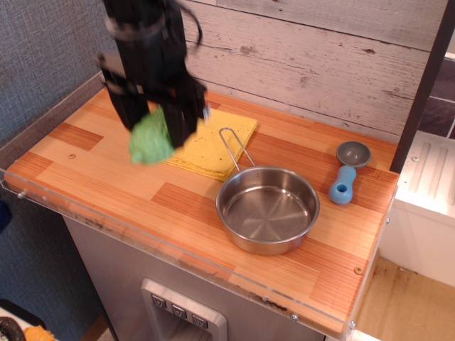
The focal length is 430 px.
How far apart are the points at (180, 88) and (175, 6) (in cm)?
5.7
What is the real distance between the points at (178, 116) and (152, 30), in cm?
6.7
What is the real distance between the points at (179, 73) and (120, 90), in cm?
5.4
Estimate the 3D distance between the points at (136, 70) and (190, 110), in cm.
4.8
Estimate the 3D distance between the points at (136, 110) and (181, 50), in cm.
7.0
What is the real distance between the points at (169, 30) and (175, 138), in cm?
8.5
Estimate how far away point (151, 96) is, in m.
0.34
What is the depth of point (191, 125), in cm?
36.4
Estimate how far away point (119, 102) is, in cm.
35.2
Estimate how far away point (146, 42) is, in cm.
29.2
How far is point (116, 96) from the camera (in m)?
0.35
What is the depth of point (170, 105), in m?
0.33
